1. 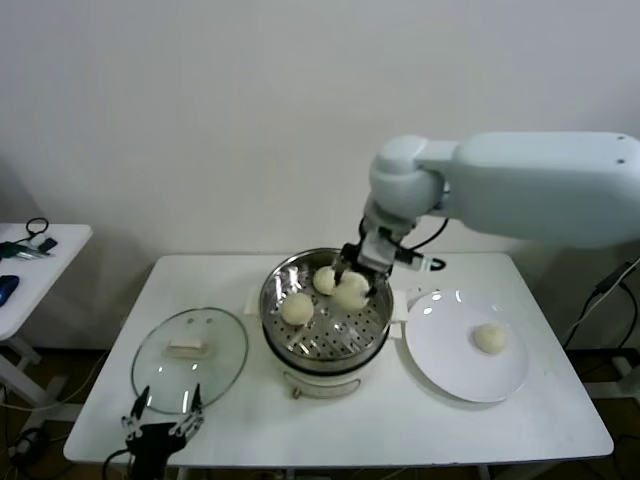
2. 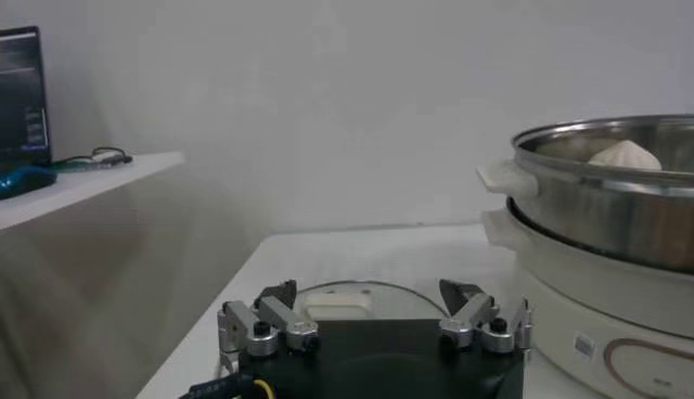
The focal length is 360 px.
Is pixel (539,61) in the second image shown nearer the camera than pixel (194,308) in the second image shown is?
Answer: yes
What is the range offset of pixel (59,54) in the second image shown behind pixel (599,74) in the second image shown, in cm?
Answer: 11.6 cm
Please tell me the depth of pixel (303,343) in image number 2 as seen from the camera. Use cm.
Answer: 16.4 cm
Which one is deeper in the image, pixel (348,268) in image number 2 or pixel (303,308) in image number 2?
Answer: pixel (348,268) in image number 2
